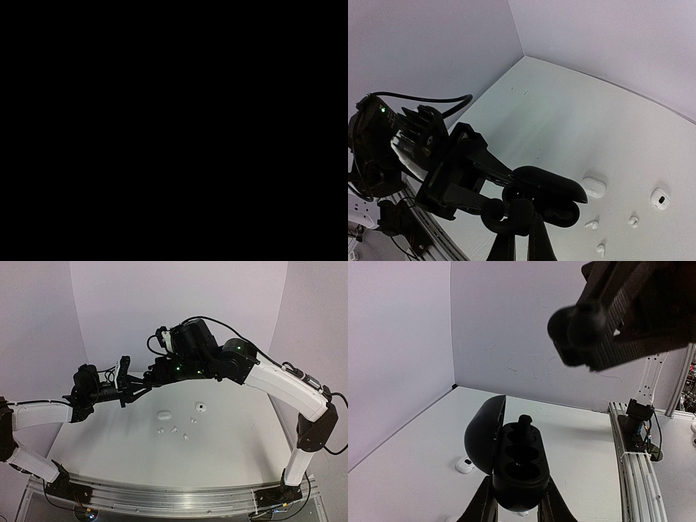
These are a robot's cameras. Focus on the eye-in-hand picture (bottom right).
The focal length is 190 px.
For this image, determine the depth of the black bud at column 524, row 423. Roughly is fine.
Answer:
0.10 m.
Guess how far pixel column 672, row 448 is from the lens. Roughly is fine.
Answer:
0.47 m.
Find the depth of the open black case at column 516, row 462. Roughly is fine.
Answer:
0.08 m.
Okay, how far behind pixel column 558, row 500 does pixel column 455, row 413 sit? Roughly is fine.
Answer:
0.61 m.
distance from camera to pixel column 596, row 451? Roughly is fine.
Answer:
0.51 m.
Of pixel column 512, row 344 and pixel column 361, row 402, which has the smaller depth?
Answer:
Pixel column 361, row 402.
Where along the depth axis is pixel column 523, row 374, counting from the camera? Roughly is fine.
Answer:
0.79 m.
